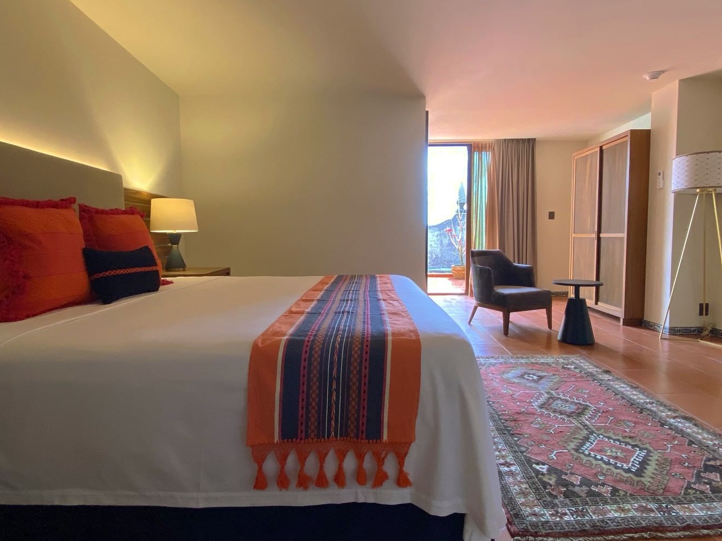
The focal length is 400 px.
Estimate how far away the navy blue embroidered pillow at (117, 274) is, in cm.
194.2
